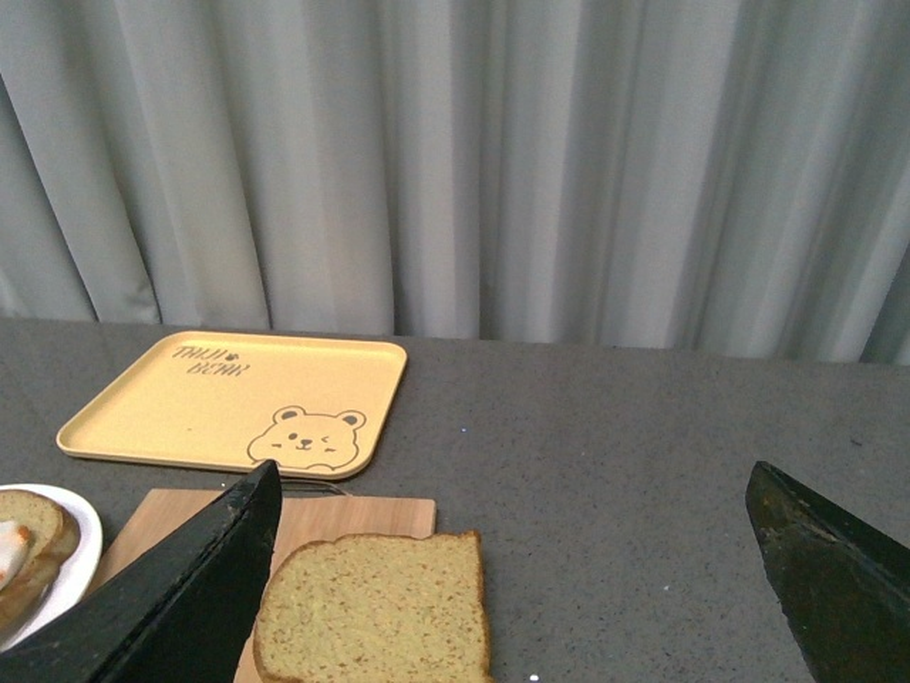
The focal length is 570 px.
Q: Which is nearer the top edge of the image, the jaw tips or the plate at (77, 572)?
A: the jaw tips
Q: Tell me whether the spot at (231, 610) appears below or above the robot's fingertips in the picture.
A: below
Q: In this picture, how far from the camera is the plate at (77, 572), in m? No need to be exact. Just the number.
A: 0.39
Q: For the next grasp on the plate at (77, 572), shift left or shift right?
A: left
